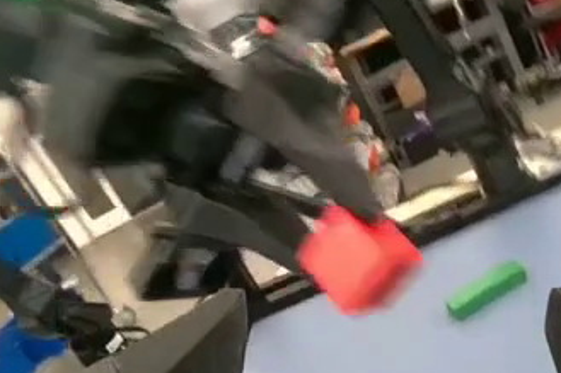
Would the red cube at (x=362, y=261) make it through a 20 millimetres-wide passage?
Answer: No
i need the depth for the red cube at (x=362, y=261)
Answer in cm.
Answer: 21.0 centimetres
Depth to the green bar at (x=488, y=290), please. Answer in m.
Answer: 0.476 metres
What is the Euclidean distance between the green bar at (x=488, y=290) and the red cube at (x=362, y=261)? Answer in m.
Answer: 0.295 metres
